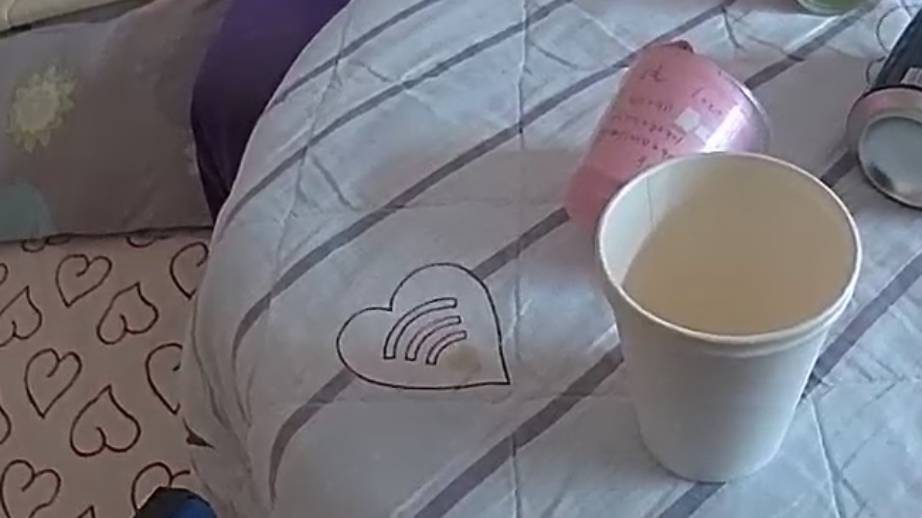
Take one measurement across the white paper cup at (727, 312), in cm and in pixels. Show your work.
True span ≈ 6.4 cm
Edge pixels: (620, 338), (855, 283)
Span in the image = √((855 − 620)² + (338 − 283)²) = 241 px
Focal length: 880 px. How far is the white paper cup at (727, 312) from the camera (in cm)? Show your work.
Distance from the camera = focal length × true span ÷ span in the image = 880 × 6.4 ÷ 241 = 23.4 cm
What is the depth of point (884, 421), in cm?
28.9
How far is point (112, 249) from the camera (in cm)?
96.8
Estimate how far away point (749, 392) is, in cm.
23.3
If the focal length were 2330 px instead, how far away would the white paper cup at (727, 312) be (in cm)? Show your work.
Distance from the camera = focal length × true span ÷ span in the image = 2330 × 6.4 ÷ 241 = 61.9 cm
